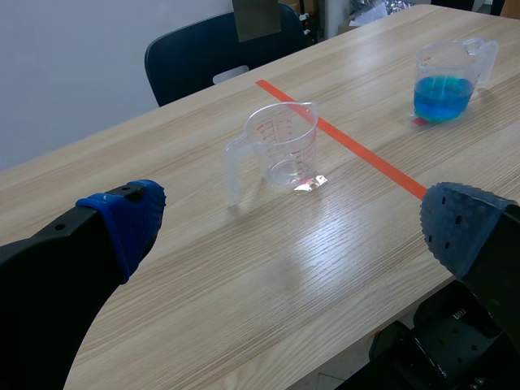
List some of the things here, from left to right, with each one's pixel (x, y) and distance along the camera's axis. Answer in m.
- black chair: [184, 62]; 0.814 m
- clear plastic measuring cup: [282, 136]; 0.452 m
- cardboard box: [344, 27]; 2.269 m
- red tape strip: [417, 189]; 0.397 m
- clear plastic measuring cup: [448, 73]; 0.434 m

